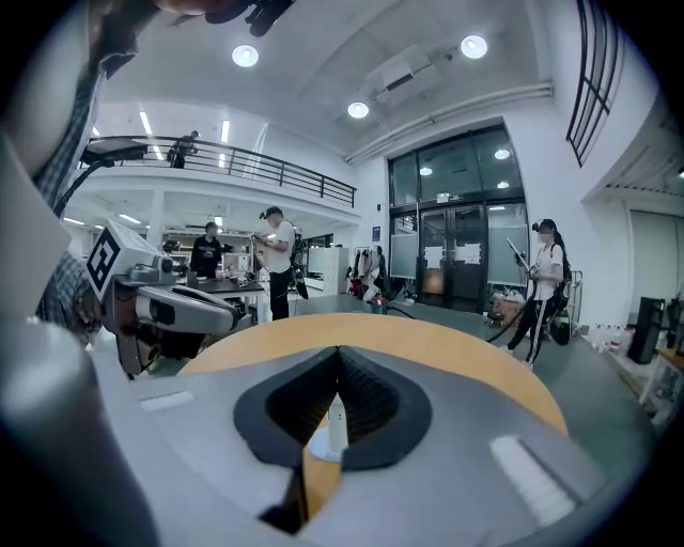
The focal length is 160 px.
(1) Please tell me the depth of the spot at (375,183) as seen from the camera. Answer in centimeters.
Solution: 357.8 centimeters.
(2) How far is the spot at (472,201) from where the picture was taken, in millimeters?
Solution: 2351 millimeters.
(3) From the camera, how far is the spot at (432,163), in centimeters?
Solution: 286.2 centimeters.
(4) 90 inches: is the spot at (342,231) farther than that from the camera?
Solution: Yes.
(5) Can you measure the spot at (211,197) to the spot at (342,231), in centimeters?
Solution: 318.6 centimeters.
